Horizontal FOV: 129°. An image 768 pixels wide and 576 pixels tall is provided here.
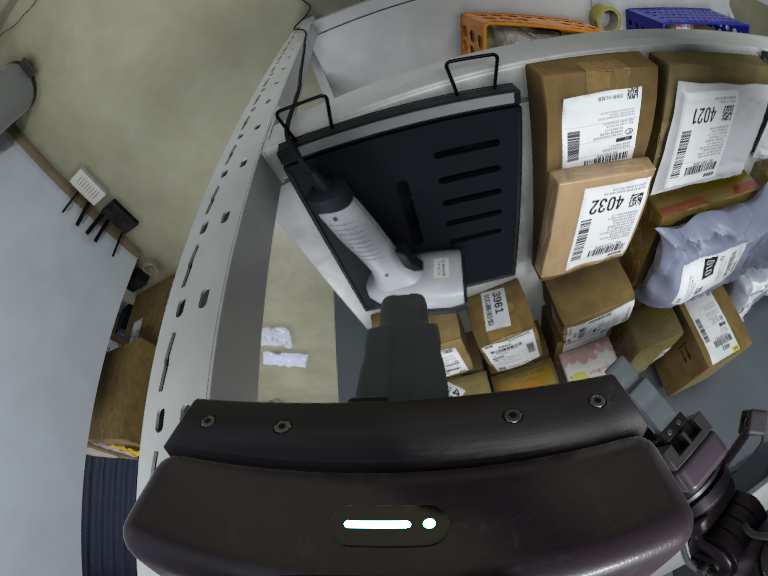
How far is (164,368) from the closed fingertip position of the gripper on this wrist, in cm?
14.7

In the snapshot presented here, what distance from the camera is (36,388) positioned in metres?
0.769

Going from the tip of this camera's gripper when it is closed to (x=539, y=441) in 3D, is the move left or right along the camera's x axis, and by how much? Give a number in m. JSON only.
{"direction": "right", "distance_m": 0.020}

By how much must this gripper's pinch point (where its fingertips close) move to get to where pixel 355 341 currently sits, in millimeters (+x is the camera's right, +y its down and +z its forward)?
(-86, 131, 740)

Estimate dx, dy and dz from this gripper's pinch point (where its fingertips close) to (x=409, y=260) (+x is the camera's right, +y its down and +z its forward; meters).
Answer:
(0.015, -0.039, 0.170)

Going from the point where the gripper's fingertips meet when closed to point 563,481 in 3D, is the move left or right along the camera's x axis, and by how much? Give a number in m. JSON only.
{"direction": "right", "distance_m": 0.021}

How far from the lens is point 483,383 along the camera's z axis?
53.0cm

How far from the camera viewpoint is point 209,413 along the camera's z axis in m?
0.075

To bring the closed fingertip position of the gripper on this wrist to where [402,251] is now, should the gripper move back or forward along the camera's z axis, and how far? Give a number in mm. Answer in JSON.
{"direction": "forward", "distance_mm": 164}

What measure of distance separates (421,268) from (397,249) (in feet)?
0.112

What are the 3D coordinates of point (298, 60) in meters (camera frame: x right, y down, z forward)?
(-0.148, -0.393, 0.487)

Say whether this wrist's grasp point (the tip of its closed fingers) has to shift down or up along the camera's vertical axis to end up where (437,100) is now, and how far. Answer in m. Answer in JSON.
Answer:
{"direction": "up", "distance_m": 0.163}

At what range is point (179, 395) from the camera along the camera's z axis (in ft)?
0.510

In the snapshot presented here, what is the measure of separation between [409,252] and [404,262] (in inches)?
0.44

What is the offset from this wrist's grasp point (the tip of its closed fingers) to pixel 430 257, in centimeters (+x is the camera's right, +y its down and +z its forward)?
(3.9, -4.4, 19.8)

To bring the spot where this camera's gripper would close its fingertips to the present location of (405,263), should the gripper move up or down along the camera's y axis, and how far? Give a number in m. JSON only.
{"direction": "up", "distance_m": 0.036}

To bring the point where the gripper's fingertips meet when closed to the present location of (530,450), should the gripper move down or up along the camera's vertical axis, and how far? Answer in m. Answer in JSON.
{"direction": "down", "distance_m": 0.019}

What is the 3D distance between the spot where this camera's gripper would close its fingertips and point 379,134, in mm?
171

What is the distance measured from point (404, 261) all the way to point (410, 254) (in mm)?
10

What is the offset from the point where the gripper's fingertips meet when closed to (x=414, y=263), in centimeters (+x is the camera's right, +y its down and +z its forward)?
(2.0, -3.6, 17.5)
